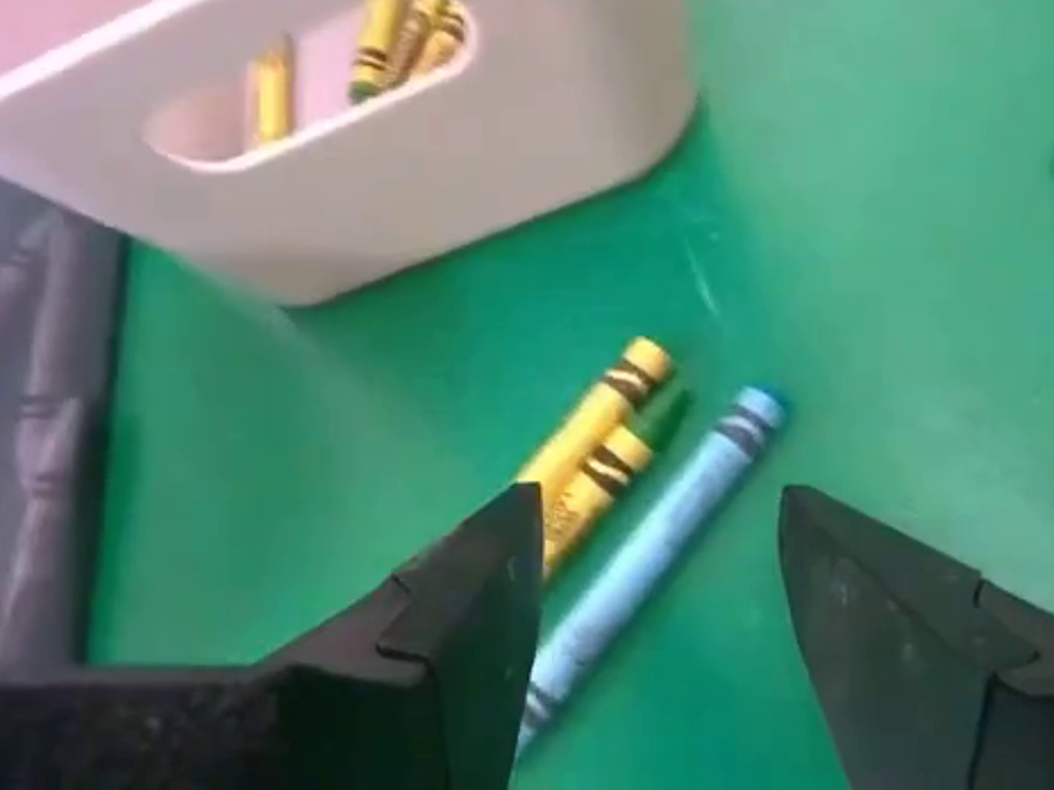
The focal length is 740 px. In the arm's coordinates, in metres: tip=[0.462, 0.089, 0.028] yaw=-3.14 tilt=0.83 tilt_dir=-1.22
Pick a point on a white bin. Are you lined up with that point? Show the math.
White bin: at (57, 73)
Spot straight below the gripper: (705, 551)
Offset right in the image ≈ -0.071 m
Offset up in the image ≈ 0.056 m
Image right, in the arm's axes = (cos(yaw), sin(yaw)) = (cos(-3.14), sin(-3.14)) = (-1.000, -0.002)
Image up, in the arm's axes = (-sin(yaw), cos(yaw)) = (0.002, -1.000)
Move = offset right · image right + offset up · image up = -0.071 · (-1.000, -0.002) + 0.056 · (0.002, -1.000) = (0.071, -0.056) m
Goal = tip + move = (0.462, 0.089) + (0.071, -0.056) = (0.533, 0.033) m
Distance to move = √(0.071² + (-0.056)²) = 0.090 m
Lined up (within 0.02 m)? 0.090 ≥ 0.02, so no
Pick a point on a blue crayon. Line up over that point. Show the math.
Blue crayon: at (734, 441)
Spot straight below the gripper: (705, 551)
Offset right in the image ≈ 0.007 m
Offset up in the image ≈ 0.019 m
Image right, in the arm's axes = (cos(yaw), sin(yaw)) = (cos(-3.14), sin(-3.14)) = (-1.000, -0.002)
Image up, in the arm's axes = (-sin(yaw), cos(yaw)) = (0.002, -1.000)
Move = offset right · image right + offset up · image up = 0.007 · (-1.000, -0.002) + 0.019 · (0.002, -1.000) = (-0.007, -0.019) m
Goal = tip + move = (0.462, 0.089) + (-0.007, -0.019) = (0.455, 0.070) m
Distance to move = √((-0.007)² + (-0.019)²) = 0.02025 m
Already lined up (within 0.02 m)? 0.02025 ≥ 0.02, so no
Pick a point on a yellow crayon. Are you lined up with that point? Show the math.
Yellow crayon: at (375, 73)
Spot straight below the gripper: (705, 551)
Offset right in the image ≈ -0.075 m
Offset up in the image ≈ 0.124 m
Image right, in the arm's axes = (cos(yaw), sin(yaw)) = (cos(-3.14), sin(-3.14)) = (-1.000, -0.002)
Image up, in the arm's axes = (-sin(yaw), cos(yaw)) = (0.002, -1.000)
Move = offset right · image right + offset up · image up = -0.075 · (-1.000, -0.002) + 0.124 · (0.002, -1.000) = (0.075, -0.124) m
Goal = tip + move = (0.462, 0.089) + (0.075, -0.124) = (0.537, -0.035) m
Distance to move = √(0.075² + (-0.124)²) = 0.145 m
Lined up (within 0.02 m)? 0.145 ≥ 0.02, so no
